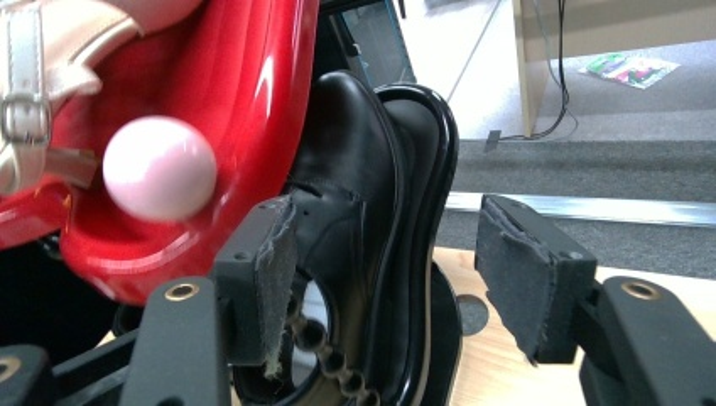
The additional distance from the camera to the black leather shoe @ (355, 193), beyond the pink ball @ (159, 166), is 16.6 centimetres.
Seen from the camera, of the point at (265, 188) and the point at (335, 207) the further one is the point at (335, 207).
Between the point at (429, 159) and the point at (216, 39), the one lying at greater depth is the point at (429, 159).
The point at (514, 107) sits 173.7 centimetres from the camera.
Relative to the point at (526, 278), the point at (345, 181) is further back by 19.5 centimetres.
The Euclidean distance from the pink ball @ (159, 166) to the black leather shoe @ (355, 193) measures 17.4 centimetres.
